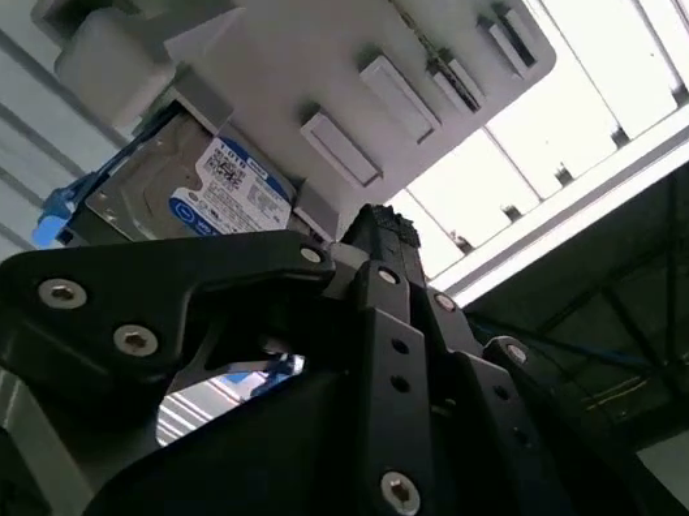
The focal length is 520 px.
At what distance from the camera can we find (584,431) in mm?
100

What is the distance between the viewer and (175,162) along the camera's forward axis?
0.797ft

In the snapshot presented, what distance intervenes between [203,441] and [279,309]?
4.4cm

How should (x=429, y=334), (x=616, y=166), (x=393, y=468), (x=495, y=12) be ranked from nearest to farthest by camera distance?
(x=393, y=468)
(x=429, y=334)
(x=495, y=12)
(x=616, y=166)

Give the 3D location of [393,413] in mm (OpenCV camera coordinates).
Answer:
(7, 23, 75)

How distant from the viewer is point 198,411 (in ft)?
1.526

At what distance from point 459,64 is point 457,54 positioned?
2.2 centimetres

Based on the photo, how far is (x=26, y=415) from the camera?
67 mm

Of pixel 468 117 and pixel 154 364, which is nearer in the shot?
pixel 154 364

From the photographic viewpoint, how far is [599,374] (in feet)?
4.751

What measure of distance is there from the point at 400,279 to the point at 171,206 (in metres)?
0.135

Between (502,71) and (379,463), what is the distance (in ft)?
0.920

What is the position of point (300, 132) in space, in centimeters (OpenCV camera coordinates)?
(-2.7, -7.7, 31.8)

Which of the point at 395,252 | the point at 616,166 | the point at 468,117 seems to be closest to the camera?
the point at 395,252

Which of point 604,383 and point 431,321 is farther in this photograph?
point 604,383

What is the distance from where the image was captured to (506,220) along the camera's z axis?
35.7 cm

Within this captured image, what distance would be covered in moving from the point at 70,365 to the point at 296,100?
266 mm

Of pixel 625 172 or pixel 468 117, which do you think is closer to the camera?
pixel 468 117

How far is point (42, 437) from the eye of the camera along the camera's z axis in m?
0.065

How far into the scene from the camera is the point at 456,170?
0.338 m

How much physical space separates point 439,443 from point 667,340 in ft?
4.237

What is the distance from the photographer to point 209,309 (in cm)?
9.5

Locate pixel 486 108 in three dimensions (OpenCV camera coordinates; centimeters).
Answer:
(8.5, -8.9, 30.9)
